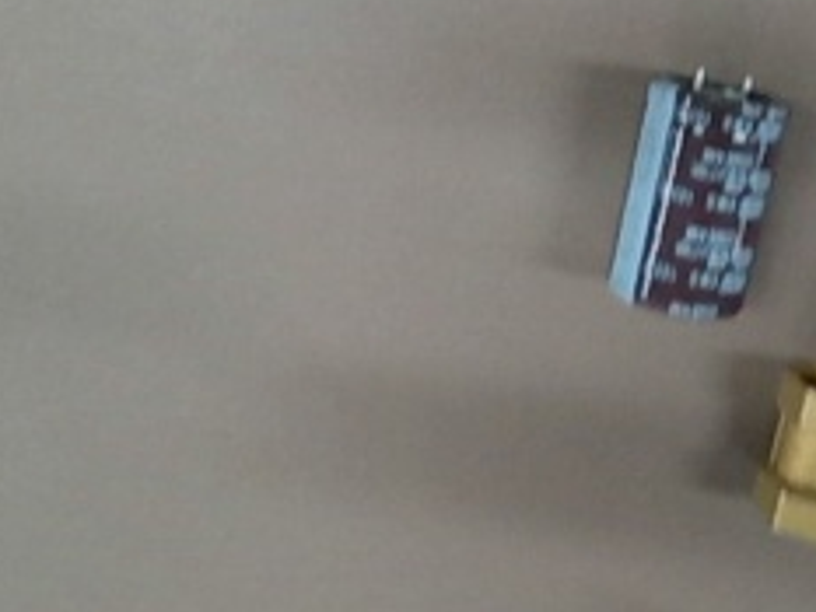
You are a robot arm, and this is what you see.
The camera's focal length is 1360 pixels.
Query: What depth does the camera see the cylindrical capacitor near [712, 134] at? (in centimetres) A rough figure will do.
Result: Close to 27 centimetres.
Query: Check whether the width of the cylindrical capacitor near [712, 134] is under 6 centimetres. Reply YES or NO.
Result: YES
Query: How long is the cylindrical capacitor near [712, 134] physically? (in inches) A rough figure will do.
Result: Around 2 inches long.
